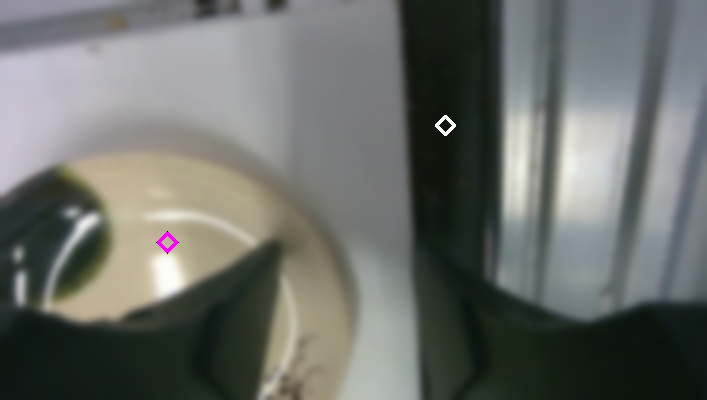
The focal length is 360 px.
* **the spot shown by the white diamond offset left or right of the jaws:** Right: 1.6 inches
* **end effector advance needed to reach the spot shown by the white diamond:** 1.1 inches
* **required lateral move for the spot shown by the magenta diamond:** Left
